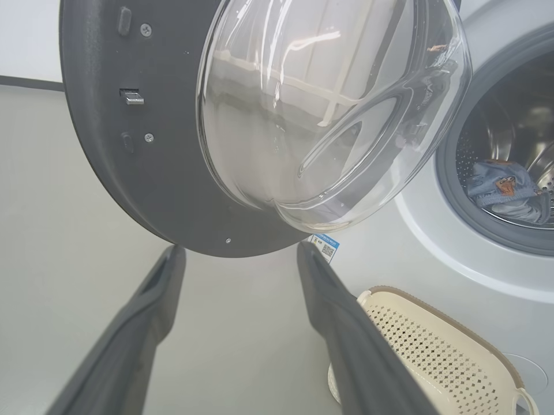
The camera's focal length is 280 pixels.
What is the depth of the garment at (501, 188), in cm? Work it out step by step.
Actual size: about 14.0 cm
Edge pixels: (467, 182), (549, 198)
Size in the image = sqrt((549 - 467)^2 + (198 - 182)^2) = 84 px
Distance from the camera = focal length * actual size / size in the image = 280 * 14.0 / 84 = 46.7 cm
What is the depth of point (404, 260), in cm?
56.1
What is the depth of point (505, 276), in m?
0.474
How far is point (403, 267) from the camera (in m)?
0.567
